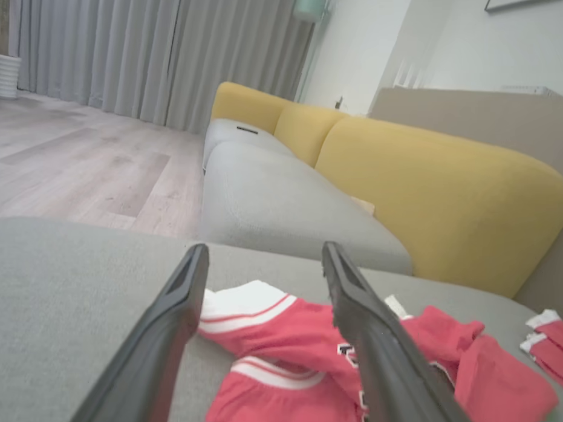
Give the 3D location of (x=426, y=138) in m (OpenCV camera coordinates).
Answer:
(0.496, -0.250, 1.054)

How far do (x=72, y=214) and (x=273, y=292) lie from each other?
3.607ft

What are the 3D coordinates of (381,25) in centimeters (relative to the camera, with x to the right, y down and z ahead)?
(66.6, -124.0, 203.9)

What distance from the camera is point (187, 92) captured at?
3.448m

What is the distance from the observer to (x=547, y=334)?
441 mm

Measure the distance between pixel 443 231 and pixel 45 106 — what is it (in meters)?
3.393

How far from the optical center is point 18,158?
1395mm

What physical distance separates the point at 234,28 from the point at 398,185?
3.134 m

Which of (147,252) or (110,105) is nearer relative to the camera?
(147,252)

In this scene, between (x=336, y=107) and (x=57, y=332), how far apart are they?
2.504m

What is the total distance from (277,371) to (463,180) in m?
0.782

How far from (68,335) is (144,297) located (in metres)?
0.078

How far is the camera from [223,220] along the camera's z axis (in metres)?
0.729

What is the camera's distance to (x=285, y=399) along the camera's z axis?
0.750 ft

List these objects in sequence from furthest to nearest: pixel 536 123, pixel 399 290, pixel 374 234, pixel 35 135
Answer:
pixel 35 135 > pixel 536 123 > pixel 374 234 > pixel 399 290

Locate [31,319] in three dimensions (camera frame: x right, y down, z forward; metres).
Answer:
(-0.218, 0.094, 0.232)

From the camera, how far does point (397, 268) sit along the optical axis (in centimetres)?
81.7

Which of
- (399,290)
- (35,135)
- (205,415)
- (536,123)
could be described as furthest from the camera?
(35,135)

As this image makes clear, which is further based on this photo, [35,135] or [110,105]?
[110,105]

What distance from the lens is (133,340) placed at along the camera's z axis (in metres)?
0.067

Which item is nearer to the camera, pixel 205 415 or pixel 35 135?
pixel 205 415

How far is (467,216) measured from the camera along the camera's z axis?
0.782m

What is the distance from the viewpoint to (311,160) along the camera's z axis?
1.859 metres
